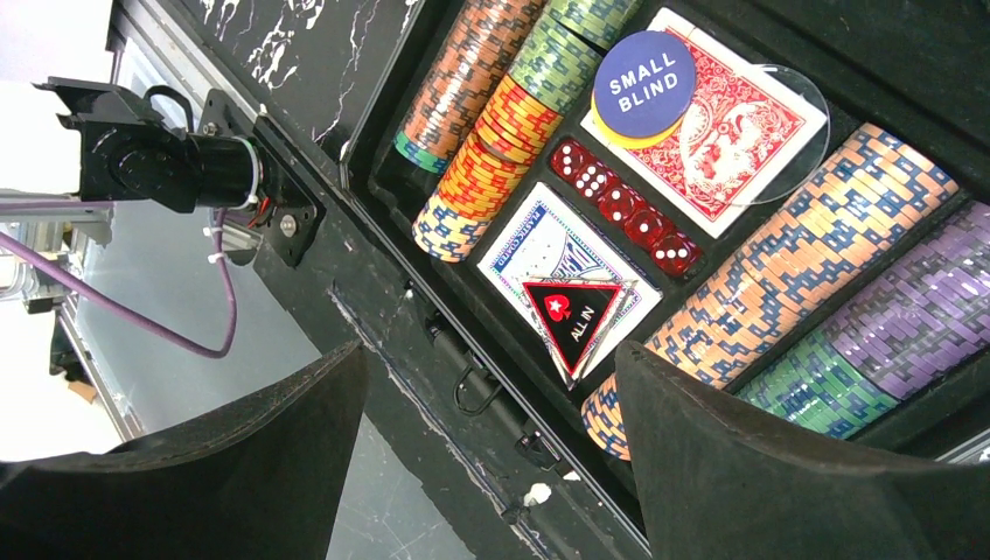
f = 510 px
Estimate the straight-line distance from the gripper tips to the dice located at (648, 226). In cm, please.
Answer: 13.6 cm.
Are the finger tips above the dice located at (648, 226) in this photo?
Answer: No.
